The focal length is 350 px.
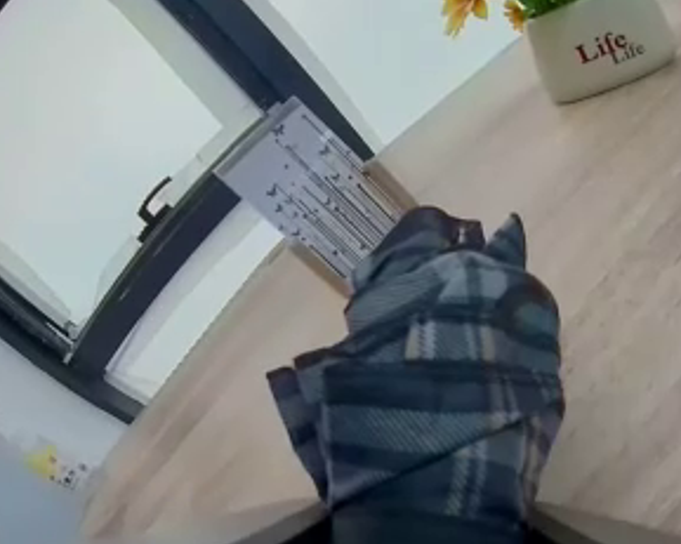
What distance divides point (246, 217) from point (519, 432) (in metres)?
0.882

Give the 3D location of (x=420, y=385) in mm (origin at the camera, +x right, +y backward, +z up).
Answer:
(19, -80, -27)

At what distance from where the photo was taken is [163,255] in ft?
2.848

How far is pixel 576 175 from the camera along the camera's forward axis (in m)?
0.187

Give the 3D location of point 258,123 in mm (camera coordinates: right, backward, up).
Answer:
(-203, -855, 355)

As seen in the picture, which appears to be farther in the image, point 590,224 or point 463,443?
point 590,224

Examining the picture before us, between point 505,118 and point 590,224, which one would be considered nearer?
point 590,224

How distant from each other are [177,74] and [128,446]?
812 millimetres

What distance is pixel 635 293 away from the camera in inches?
4.27

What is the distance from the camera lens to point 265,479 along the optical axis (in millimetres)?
205

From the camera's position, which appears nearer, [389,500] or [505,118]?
[389,500]

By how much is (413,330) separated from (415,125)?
570 millimetres

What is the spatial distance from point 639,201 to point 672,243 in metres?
0.038

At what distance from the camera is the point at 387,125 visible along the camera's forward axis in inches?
37.98

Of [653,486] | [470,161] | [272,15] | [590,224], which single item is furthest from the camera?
[272,15]

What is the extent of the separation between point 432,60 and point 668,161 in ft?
3.152

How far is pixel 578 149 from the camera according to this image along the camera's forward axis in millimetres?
204

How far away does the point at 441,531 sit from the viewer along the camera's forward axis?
67 millimetres

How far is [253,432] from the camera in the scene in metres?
0.256

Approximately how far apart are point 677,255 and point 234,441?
31.3 cm

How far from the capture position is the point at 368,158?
86.4cm

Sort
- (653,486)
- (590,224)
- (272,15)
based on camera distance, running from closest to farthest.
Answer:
(653,486), (590,224), (272,15)

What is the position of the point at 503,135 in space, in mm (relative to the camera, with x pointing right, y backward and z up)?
(147, -306, 134)
